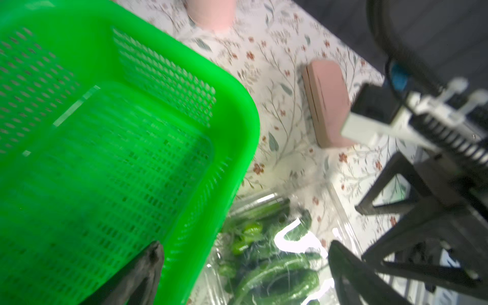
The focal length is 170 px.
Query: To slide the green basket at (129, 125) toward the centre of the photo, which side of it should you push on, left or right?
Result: left
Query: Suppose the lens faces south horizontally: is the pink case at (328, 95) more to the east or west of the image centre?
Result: west
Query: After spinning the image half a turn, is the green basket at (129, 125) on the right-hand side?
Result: yes
